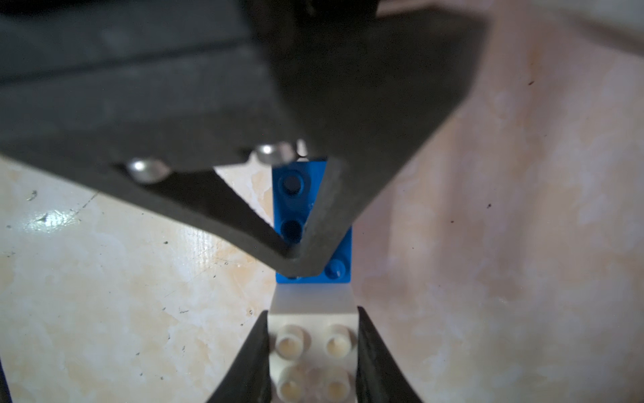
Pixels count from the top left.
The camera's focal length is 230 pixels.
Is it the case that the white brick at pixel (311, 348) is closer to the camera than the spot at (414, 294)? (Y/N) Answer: Y.
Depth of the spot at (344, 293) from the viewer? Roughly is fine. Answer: The depth is 9 centimetres.
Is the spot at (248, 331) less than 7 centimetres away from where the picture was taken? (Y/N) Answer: N.
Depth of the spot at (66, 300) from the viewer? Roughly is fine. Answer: About 16 centimetres from the camera.
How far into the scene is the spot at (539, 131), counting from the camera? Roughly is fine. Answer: The camera is 14 centimetres from the spot at (539, 131).
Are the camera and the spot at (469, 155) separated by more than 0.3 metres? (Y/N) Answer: N.
